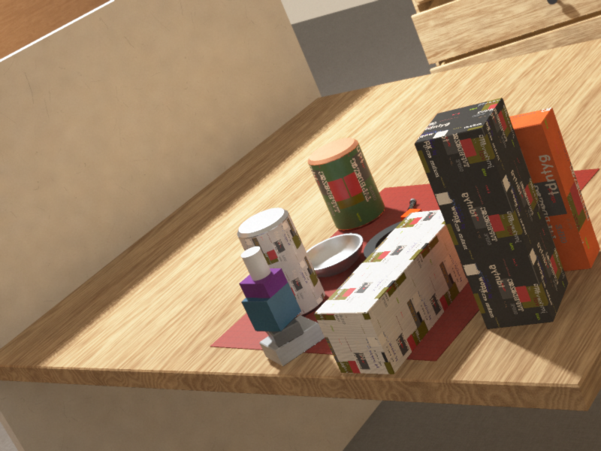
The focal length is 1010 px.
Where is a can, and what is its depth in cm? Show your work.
Location: (346, 184)
Edges: (328, 142), (364, 226)
Span in the image = √((364 − 328)² + (226 − 142)²) = 91 px
True span ≈ 12.5 cm
Distance = focal length × true span / span in the image = 1010 × 12.5 / 91 = 138.7 cm
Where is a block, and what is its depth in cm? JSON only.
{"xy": [294, 345], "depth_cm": 111.2}
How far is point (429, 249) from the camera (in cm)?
106.1
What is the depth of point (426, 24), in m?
2.684
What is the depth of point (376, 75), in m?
4.796
